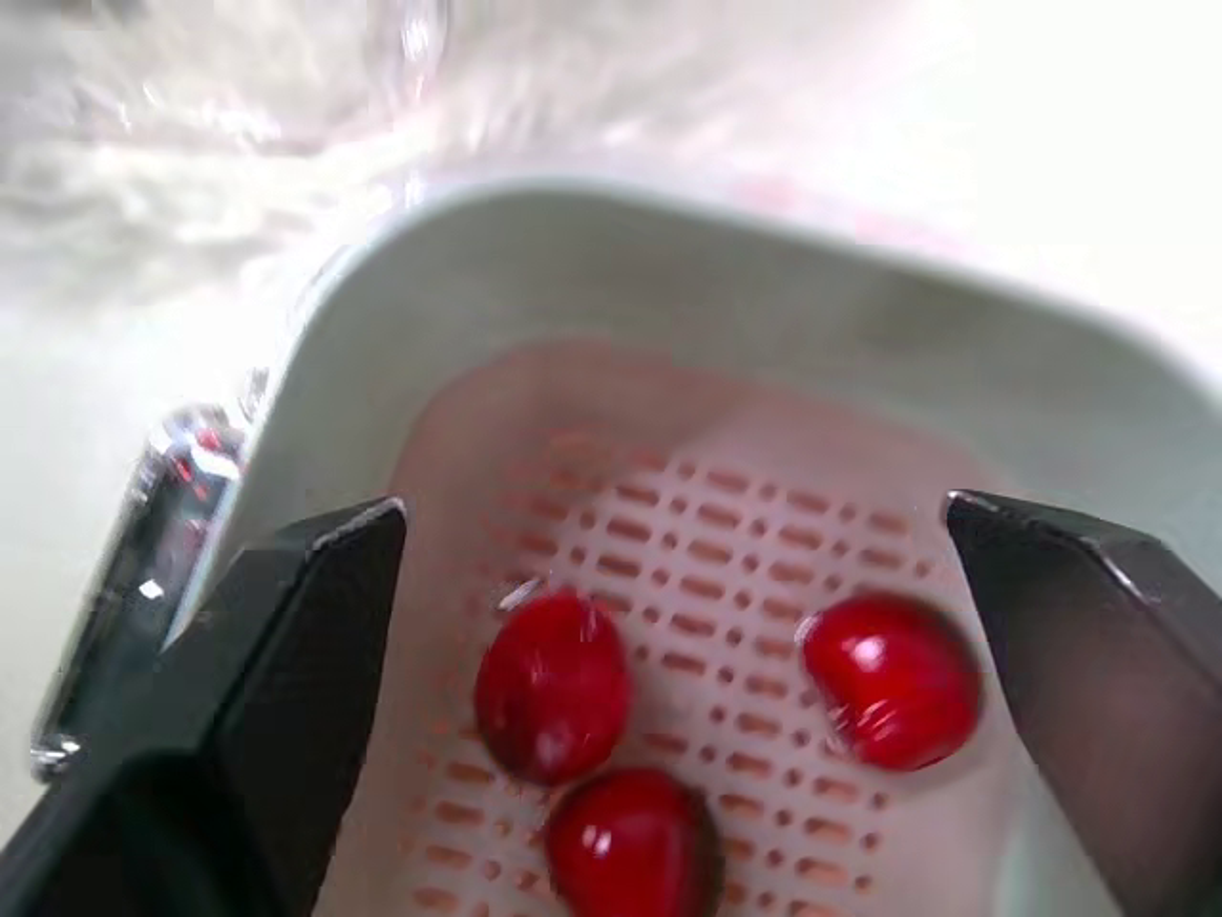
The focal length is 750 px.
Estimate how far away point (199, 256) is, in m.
0.176
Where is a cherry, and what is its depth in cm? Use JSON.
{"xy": [892, 669], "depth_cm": 12.9}
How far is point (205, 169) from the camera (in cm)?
18.0
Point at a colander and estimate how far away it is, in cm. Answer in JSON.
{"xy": [701, 411], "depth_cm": 15.2}
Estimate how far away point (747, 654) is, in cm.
15.0
